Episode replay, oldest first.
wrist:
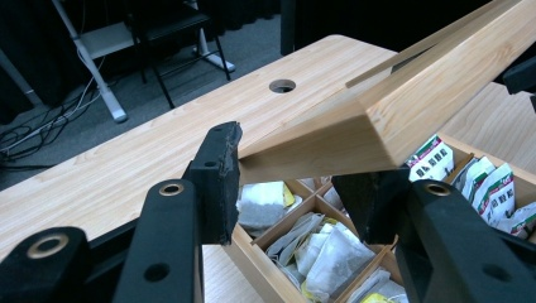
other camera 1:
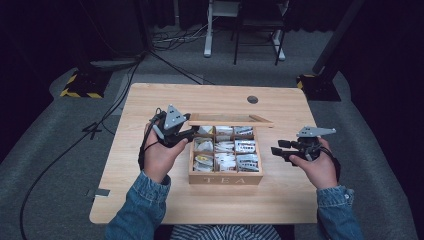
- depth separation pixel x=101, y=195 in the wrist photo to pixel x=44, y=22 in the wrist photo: 129.7 centimetres
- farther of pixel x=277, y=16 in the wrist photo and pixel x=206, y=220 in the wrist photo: pixel x=277, y=16 in the wrist photo
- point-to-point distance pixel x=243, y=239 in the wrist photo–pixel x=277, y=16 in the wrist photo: 292.9 centimetres
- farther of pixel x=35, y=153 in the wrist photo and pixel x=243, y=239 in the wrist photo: pixel x=35, y=153 in the wrist photo
